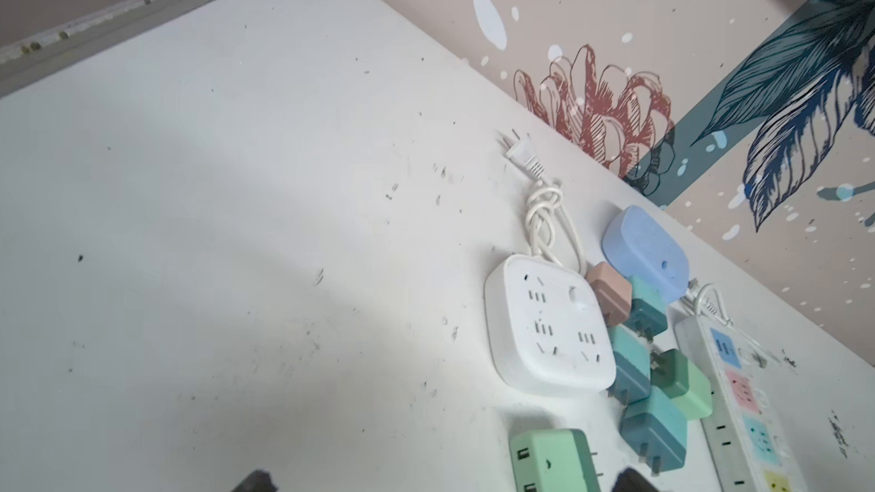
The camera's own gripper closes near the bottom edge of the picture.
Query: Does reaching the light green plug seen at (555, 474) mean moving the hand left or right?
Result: Right
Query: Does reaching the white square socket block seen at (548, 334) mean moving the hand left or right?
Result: Right
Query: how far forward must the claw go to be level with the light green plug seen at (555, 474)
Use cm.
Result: About 8.2 cm
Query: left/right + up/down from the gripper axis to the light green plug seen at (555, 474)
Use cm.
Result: Right: 6.8 cm, then down: 10.6 cm
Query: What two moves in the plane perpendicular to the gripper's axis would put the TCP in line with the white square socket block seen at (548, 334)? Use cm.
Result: Right: 7.9 cm, then down: 6.6 cm
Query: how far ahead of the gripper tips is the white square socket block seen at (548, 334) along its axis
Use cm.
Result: About 15.5 cm
